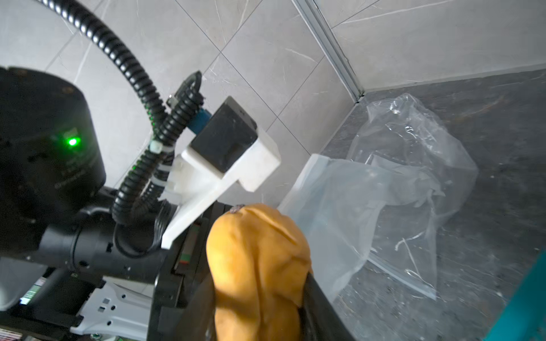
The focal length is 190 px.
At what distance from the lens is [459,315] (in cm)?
24.7

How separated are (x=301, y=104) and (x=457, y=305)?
58.6 centimetres

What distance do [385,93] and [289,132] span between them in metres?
0.318

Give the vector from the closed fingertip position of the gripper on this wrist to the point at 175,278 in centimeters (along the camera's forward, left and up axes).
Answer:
(1.6, 5.1, -0.8)

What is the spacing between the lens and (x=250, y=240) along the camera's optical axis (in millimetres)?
80

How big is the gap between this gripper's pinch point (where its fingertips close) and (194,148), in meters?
0.071

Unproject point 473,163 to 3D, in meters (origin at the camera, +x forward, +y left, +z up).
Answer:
(0.319, -0.351, 0.011)

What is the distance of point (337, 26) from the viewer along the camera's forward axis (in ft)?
1.931

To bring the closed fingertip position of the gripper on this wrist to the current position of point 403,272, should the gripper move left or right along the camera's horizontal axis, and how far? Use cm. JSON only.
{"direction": "right", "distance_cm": 22.7}

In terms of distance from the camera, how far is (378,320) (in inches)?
11.85

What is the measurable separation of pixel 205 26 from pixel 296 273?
0.637 meters

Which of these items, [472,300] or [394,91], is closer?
[472,300]

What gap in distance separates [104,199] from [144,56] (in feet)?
1.715

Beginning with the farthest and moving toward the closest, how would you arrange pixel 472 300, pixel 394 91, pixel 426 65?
pixel 394 91
pixel 426 65
pixel 472 300

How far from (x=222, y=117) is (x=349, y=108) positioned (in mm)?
770

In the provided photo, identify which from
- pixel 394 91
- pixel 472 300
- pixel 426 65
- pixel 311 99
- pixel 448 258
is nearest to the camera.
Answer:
pixel 472 300

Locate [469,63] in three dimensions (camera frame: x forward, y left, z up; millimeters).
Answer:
(426, -461, 223)

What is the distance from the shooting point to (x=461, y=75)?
453 millimetres

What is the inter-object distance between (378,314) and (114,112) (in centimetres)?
71.1

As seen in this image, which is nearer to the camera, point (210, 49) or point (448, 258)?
point (448, 258)

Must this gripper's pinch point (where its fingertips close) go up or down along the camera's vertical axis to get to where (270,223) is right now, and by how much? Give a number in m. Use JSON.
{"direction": "up", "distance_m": 0.028}

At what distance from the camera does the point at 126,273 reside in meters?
0.127

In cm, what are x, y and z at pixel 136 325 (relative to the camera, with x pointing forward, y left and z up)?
(31.6, 20.9, -23.9)

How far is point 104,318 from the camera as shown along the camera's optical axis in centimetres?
29.9

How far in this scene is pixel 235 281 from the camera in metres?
0.075

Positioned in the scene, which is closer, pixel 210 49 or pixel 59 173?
pixel 59 173

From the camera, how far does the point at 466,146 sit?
350 millimetres
